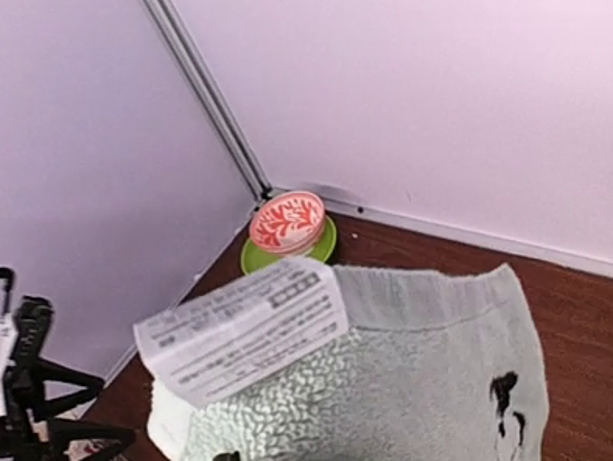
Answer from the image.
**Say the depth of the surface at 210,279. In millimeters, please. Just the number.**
822

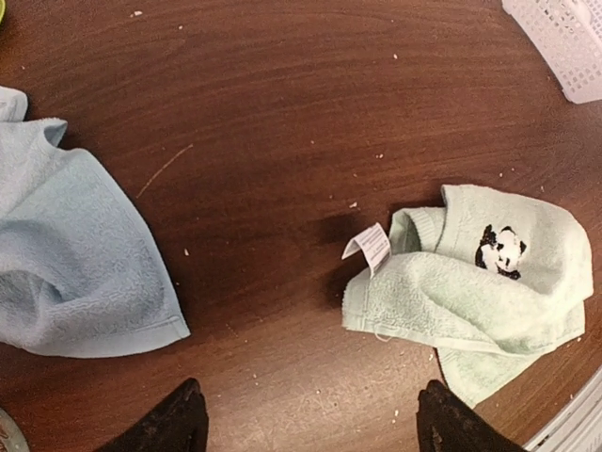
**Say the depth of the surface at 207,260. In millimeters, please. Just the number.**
202

